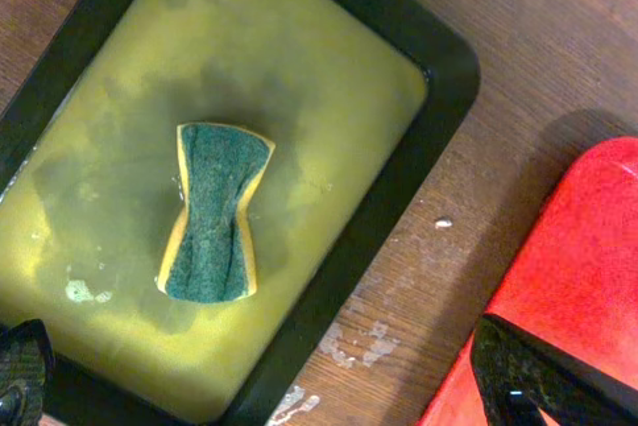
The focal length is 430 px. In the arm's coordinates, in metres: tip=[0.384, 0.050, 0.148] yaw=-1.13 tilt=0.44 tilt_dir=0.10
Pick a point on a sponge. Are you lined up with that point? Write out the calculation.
Sponge: pixel (206, 274)
Going straight down, the gripper lands at: (224, 243)
Error right in the picture: about -0.009 m
Error up in the picture: about -0.017 m
Picture right, in the arm's axes = (cos(yaw), sin(yaw)) = (cos(-1.13), sin(-1.13)) = (0.427, -0.904)
Picture up, in the arm's axes = (-sin(yaw), cos(yaw)) = (0.904, 0.427)
Move = error right * picture right + error up * picture up = -0.009 * (0.427, -0.904) + (-0.017) * (0.904, 0.427) = (-0.019, 0.001) m
Goal = tip + move = (0.384, 0.050) + (-0.019, 0.001) = (0.365, 0.051) m
Distance to move = sqrt((-0.019)^2 + 0.001^2) = 0.019 m
Lined up (within 0.02 m)? 0.019 < 0.02, so yes
